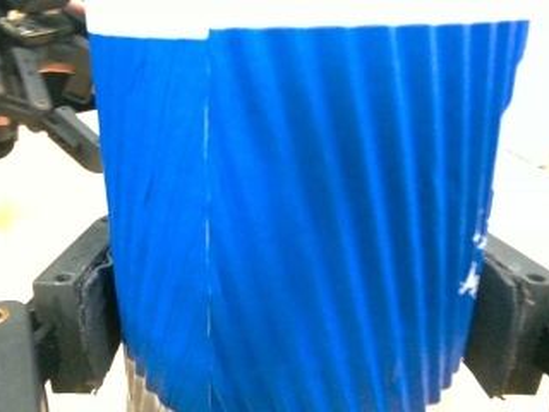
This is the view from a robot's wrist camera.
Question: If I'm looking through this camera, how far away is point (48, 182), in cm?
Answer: 36.9 centimetres, roughly.

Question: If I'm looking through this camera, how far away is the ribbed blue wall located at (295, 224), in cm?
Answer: 5.0 centimetres, roughly.

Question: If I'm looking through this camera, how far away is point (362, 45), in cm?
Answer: 4.3 centimetres, roughly.

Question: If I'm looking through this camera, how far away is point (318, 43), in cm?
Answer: 4.2 centimetres, roughly.

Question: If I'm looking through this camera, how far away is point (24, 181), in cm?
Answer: 36.8 centimetres, roughly.

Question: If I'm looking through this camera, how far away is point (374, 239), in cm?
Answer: 5.3 centimetres, roughly.

